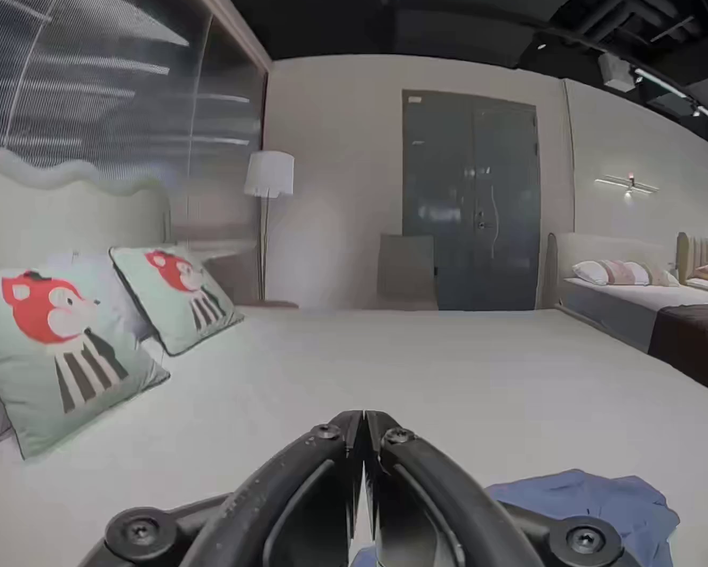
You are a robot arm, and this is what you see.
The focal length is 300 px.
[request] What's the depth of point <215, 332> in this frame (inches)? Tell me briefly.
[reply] In camera coordinates, point <215, 332> has a depth of 38 inches.
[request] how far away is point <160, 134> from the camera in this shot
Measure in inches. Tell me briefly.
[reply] Point <160, 134> has a depth from the camera of 52 inches.
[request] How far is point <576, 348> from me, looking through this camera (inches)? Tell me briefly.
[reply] Point <576, 348> sits 31 inches from the camera.
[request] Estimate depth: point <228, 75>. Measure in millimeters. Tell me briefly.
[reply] From the viewpoint of this photo, point <228, 75> is 1927 millimeters away.
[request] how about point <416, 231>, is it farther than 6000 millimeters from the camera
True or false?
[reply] false
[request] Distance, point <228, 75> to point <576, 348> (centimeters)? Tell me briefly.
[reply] Measured in 3D, the distance from point <228, 75> to point <576, 348> is 279 centimeters.
